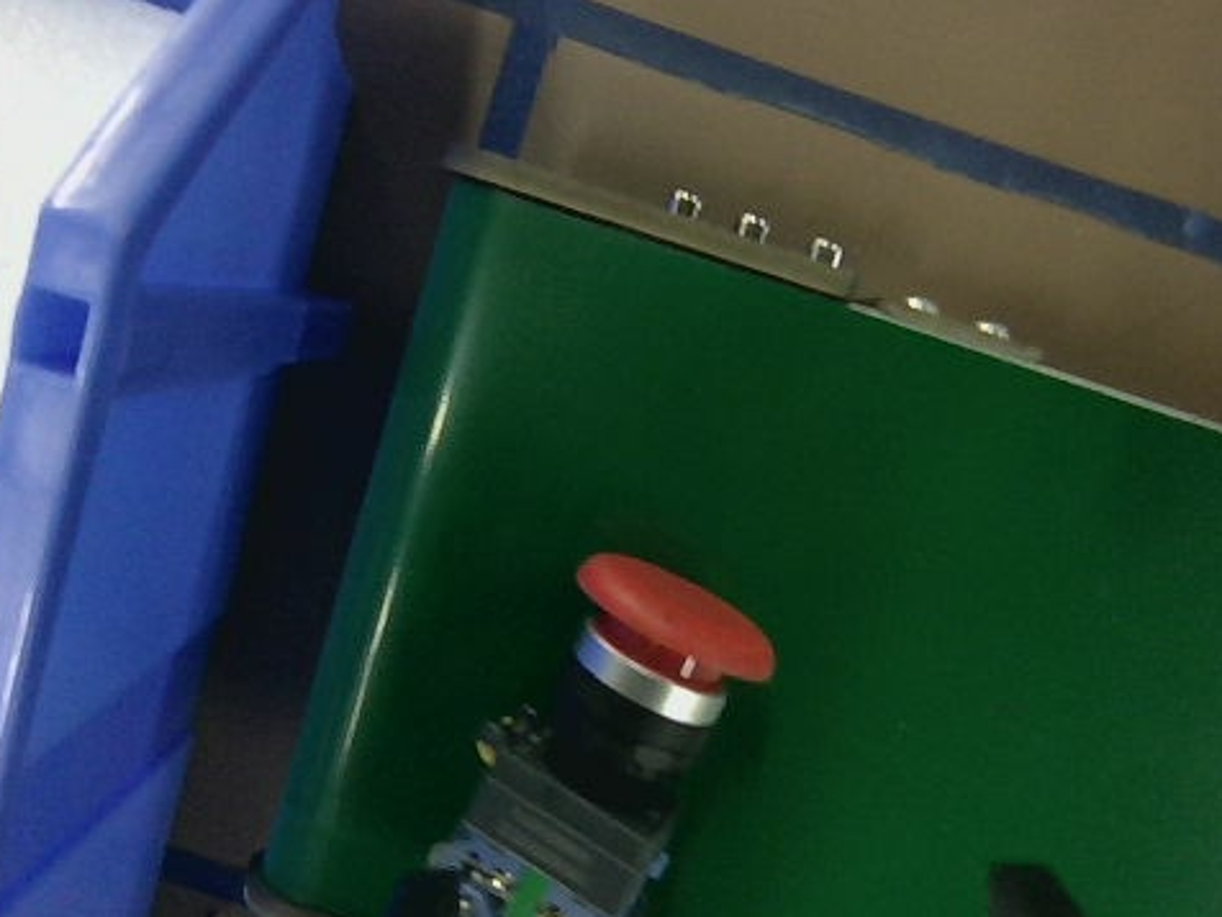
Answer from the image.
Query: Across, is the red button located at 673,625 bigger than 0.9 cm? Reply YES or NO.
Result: YES.
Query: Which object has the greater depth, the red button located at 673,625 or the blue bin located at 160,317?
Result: The red button.
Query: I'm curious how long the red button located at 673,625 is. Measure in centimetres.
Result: Roughly 4.3 cm.
